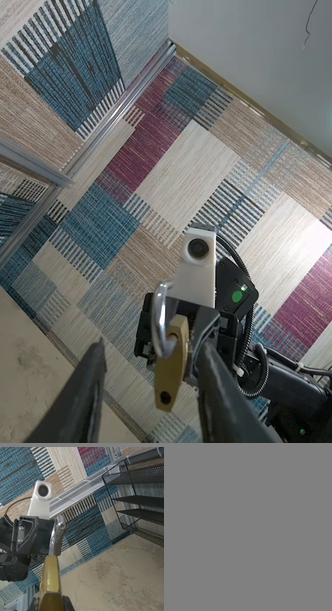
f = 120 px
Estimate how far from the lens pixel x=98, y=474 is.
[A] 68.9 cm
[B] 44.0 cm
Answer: A
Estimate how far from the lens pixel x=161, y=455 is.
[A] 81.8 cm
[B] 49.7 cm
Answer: B
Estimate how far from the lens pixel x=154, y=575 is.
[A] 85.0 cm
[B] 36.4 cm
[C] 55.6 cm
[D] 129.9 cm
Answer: C
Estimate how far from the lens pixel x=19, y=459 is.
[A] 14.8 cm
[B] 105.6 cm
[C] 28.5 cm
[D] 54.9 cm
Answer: D
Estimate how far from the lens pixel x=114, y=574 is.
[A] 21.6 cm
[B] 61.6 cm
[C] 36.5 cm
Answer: B
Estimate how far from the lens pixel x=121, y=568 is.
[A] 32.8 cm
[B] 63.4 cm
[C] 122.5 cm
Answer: B
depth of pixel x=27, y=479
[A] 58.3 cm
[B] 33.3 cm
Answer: A
